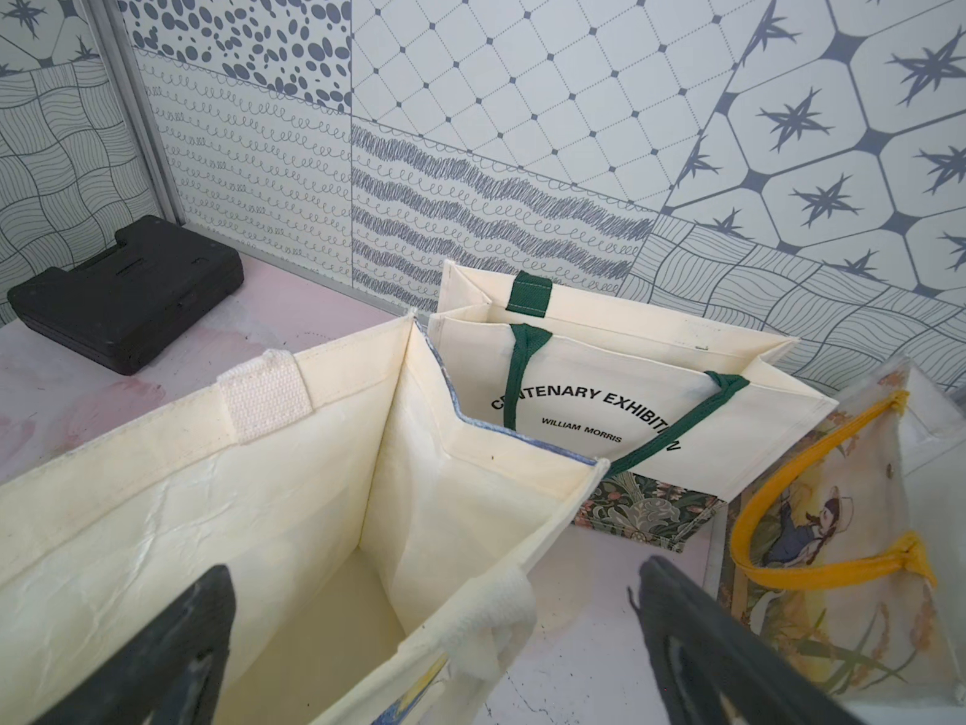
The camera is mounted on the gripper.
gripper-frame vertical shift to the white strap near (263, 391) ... down 34 mm
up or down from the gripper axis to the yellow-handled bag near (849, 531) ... down
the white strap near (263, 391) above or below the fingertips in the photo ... above
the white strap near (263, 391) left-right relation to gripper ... left
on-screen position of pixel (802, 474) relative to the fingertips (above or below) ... above
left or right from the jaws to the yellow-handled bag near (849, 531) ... right
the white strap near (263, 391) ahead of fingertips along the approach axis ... 132 mm
